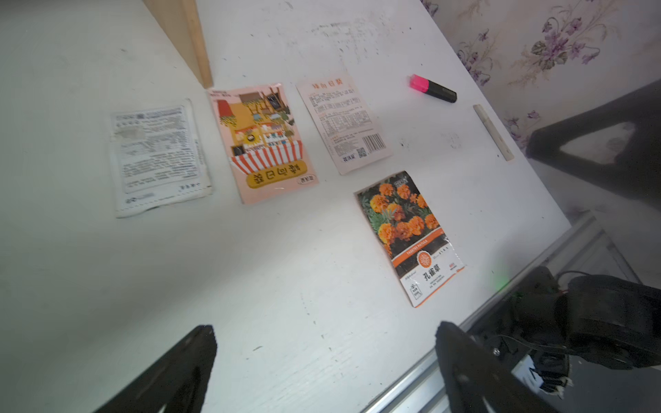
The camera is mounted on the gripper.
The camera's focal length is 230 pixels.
[INFO] the marigold seed bag seen at <407, 235> L/R of the jaws: Right.
[INFO] the marigold seed bag seen at <407, 235> along-axis distance ahead of gripper: 0.240 meters.
